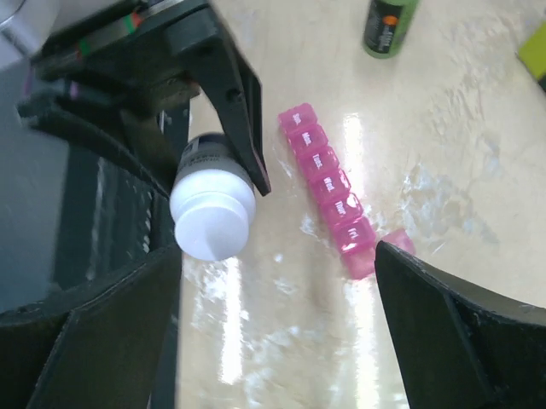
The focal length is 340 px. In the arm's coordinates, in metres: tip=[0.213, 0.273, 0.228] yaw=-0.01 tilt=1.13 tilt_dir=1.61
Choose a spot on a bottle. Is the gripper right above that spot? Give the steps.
Bottle: pixel (213, 200)
Going straight down, the gripper lands at: (299, 276)
Offset right in the picture ≈ -0.034 m
Offset up in the picture ≈ 0.028 m
Picture right, in the arm's axes = (cos(yaw), sin(yaw)) = (cos(-0.01), sin(-0.01)) = (1.000, -0.010)
Picture up, in the arm's axes = (-sin(yaw), cos(yaw)) = (0.010, 1.000)
Move = offset right · picture right + offset up · picture up = -0.034 · (1.000, -0.010) + 0.028 · (0.010, 1.000) = (-0.034, 0.028) m
Goal = tip + move = (0.213, 0.273) + (-0.034, 0.028) = (0.179, 0.301) m
Length of the move = √((-0.034)² + 0.028²) = 0.044 m
Lined up (within 0.02 m)? 0.044 ≥ 0.02, so no
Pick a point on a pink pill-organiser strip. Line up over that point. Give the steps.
Pink pill-organiser strip: pixel (353, 233)
Going straight down, the gripper lands at: (299, 276)
Offset right in the picture ≈ 0.057 m
Offset up in the picture ≈ 0.042 m
Picture right, in the arm's axes = (cos(yaw), sin(yaw)) = (cos(-0.01), sin(-0.01)) = (1.000, -0.010)
Picture up, in the arm's axes = (-sin(yaw), cos(yaw)) = (0.010, 1.000)
Move = offset right · picture right + offset up · picture up = 0.057 · (1.000, -0.010) + 0.042 · (0.010, 1.000) = (0.057, 0.041) m
Goal = tip + move = (0.213, 0.273) + (0.057, 0.041) = (0.270, 0.314) m
Length of the move = √(0.057² + 0.041²) = 0.070 m
Lined up already (within 0.02 m)? 0.070 ≥ 0.02, so no
